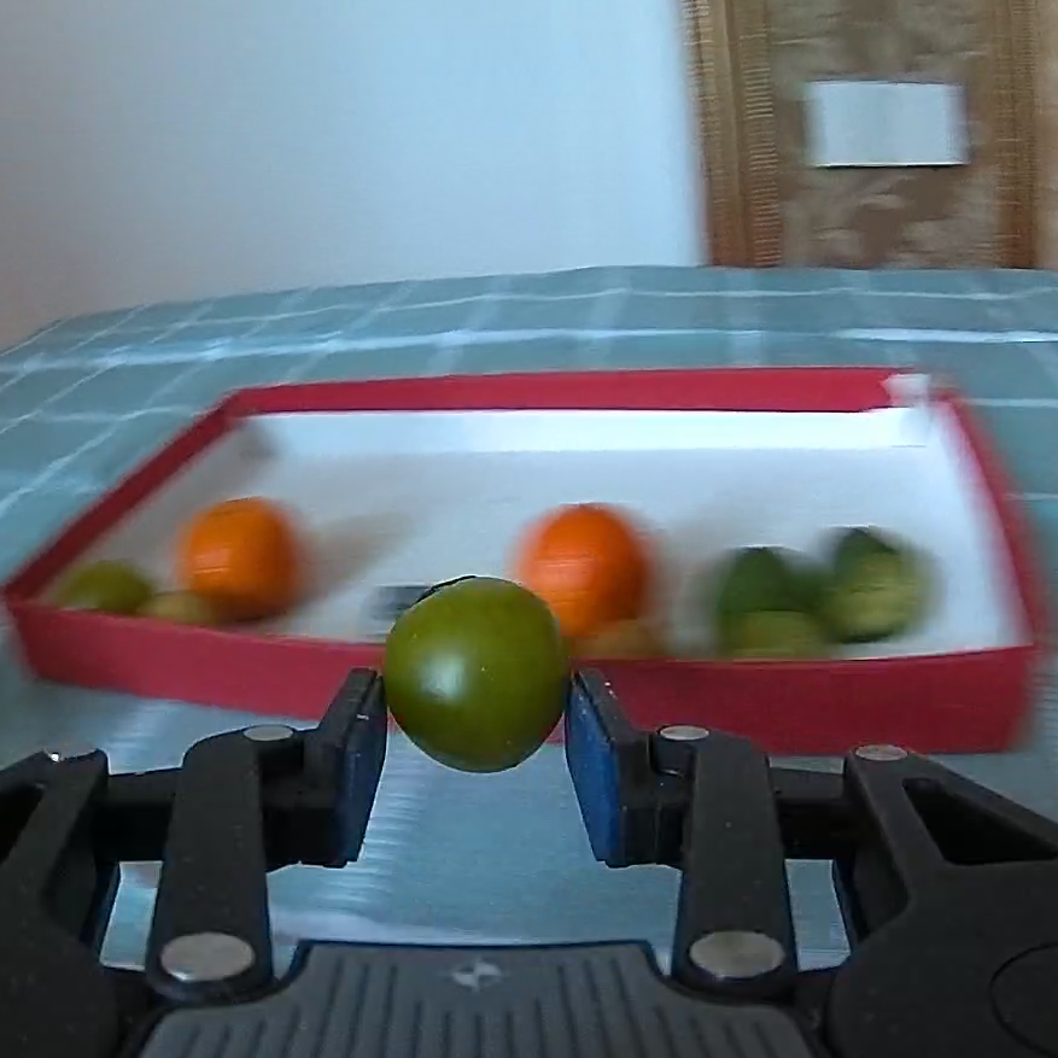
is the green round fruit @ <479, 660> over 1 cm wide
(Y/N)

Y

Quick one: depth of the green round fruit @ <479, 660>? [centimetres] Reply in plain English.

Close to 12.3 cm.

